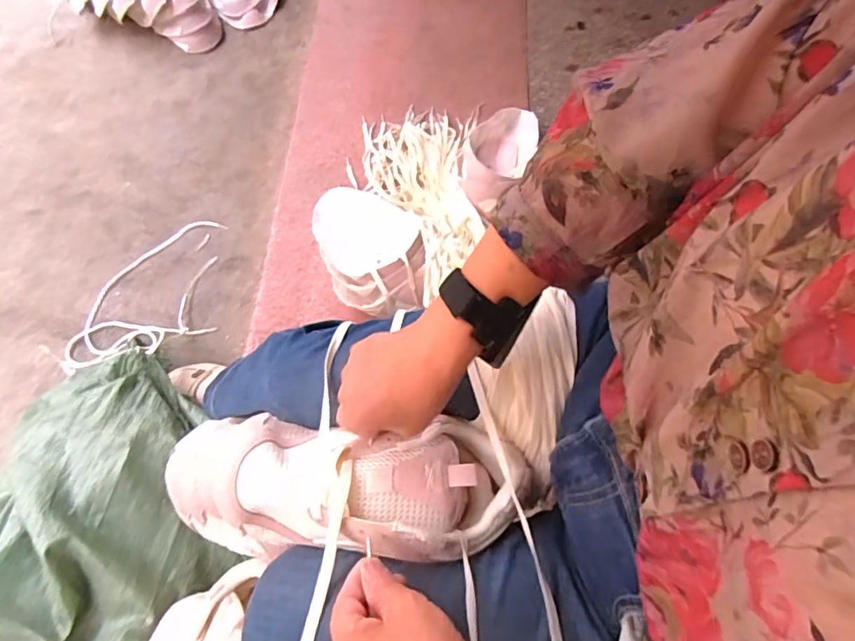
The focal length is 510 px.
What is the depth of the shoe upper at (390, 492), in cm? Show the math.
Edges: (166, 490), (504, 490)
True span ≈ 27.5 cm
Apparent span = 504 - 166 = 338 px
Distance from the camera = focal length · true span / apparent span = 510 · 27.5 / 338 = 41.5 cm
